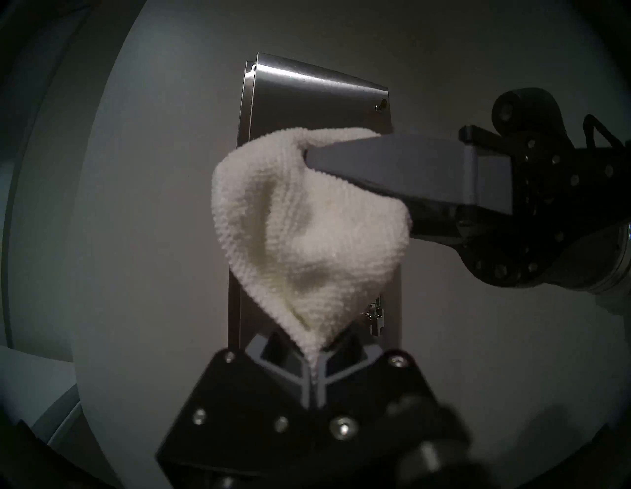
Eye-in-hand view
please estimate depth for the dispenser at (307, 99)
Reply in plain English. About 43.7 cm from the camera.
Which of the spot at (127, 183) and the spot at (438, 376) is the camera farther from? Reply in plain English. The spot at (438, 376) is more distant.
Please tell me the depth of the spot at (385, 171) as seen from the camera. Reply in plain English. That's 8.3 cm.
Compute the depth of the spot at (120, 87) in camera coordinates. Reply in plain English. Estimated at 37.8 cm.
